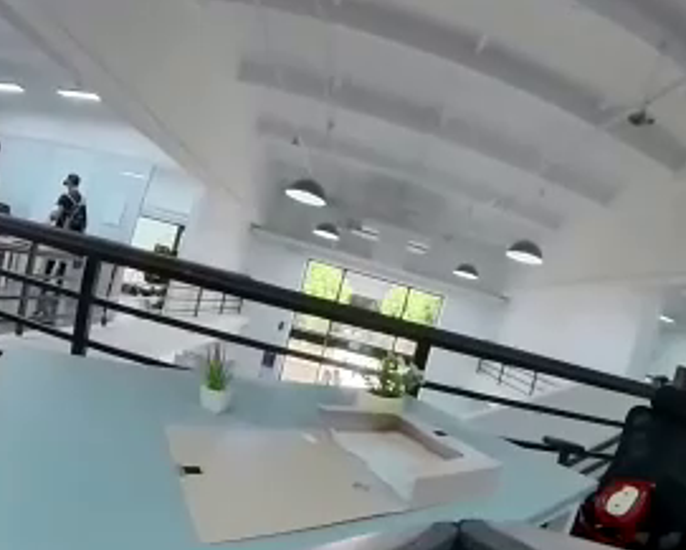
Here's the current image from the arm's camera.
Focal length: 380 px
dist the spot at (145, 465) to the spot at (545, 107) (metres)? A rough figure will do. 4.6 meters
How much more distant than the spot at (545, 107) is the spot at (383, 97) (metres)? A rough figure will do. 1.2 meters
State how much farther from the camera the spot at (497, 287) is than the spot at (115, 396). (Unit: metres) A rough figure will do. 6.3 meters
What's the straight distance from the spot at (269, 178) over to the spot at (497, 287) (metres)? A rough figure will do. 4.8 meters
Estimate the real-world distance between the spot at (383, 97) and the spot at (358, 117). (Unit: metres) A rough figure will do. 0.5 meters
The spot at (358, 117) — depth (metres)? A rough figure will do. 5.4 meters
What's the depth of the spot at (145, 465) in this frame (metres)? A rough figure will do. 0.5 meters
